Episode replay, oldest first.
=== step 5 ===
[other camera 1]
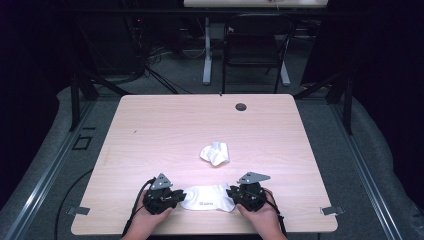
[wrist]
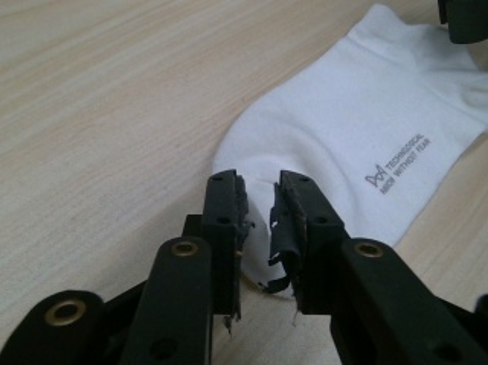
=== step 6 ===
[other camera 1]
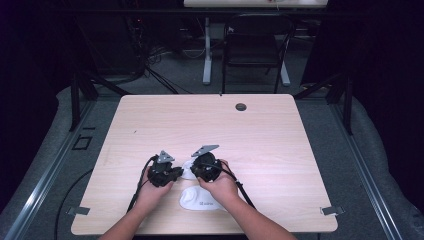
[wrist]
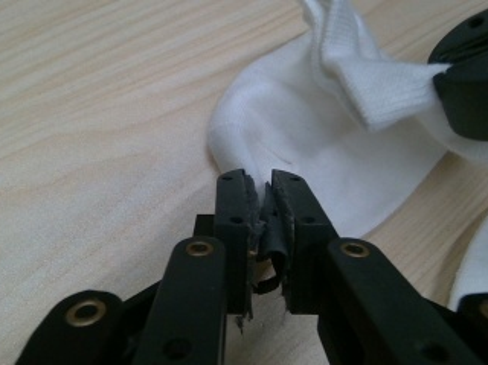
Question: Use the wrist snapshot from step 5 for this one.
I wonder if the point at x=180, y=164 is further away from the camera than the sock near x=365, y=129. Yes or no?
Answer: no

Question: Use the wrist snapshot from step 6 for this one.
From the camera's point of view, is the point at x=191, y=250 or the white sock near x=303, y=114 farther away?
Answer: the white sock near x=303, y=114

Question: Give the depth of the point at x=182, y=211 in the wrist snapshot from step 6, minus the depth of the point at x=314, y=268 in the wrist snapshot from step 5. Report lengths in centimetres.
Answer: 4.2 cm

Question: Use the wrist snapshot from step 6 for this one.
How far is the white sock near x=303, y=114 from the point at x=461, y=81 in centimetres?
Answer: about 5.4 cm

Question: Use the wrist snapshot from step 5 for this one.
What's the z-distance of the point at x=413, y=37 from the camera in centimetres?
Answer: about 18.7 cm

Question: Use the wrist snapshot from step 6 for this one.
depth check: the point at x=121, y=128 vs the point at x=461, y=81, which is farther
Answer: the point at x=121, y=128

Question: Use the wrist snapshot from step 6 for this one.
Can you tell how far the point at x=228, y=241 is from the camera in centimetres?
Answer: about 7.0 cm

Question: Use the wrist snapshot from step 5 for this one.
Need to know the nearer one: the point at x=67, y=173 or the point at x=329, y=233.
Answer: the point at x=329, y=233

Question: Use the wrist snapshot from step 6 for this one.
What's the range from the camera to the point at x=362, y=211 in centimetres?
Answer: about 11.2 cm

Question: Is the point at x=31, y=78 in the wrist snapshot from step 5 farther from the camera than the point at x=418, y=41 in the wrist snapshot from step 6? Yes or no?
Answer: no

